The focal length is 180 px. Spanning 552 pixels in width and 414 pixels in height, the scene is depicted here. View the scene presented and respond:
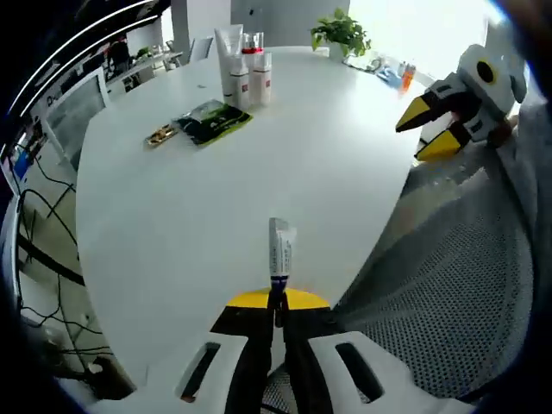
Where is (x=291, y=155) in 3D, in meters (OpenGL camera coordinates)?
(0.018, 0.076, -0.263)

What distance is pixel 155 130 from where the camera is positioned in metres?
0.303

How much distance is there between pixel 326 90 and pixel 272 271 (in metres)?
0.525

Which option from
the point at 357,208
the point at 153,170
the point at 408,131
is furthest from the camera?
the point at 408,131

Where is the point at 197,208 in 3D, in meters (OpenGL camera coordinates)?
(-0.100, -0.002, -0.208)

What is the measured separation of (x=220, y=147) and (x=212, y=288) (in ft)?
0.683

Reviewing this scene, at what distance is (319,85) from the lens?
45.9 cm

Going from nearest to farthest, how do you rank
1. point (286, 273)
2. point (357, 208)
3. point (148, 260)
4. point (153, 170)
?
point (286, 273) < point (148, 260) < point (357, 208) < point (153, 170)

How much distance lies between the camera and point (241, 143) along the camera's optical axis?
275mm

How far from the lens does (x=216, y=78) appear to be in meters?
0.479

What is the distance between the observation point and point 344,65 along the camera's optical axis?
2.468 feet

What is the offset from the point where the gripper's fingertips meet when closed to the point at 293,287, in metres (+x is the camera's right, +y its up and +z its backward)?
(0.016, -0.028, -0.041)

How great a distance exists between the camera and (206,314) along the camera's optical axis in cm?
14.5

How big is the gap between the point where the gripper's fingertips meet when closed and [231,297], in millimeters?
65

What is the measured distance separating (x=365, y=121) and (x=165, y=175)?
0.411 meters

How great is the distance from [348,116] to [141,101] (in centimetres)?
67.1

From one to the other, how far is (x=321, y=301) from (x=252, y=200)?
15.4 cm

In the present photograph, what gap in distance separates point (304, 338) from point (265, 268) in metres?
0.121

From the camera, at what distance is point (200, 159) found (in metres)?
0.254

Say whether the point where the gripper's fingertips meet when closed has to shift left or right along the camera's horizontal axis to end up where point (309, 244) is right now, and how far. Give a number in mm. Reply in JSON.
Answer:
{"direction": "right", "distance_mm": 34}

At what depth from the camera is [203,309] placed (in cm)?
14.7

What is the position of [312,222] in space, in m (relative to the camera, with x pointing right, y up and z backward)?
(0.037, -0.017, -0.205)

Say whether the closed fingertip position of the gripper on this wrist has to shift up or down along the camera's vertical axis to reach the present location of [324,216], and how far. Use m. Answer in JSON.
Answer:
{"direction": "up", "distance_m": 0.040}

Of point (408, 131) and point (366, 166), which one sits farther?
point (408, 131)

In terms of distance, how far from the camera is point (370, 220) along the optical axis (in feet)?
0.687

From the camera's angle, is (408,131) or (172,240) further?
(408,131)

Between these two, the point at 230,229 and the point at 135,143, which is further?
the point at 135,143
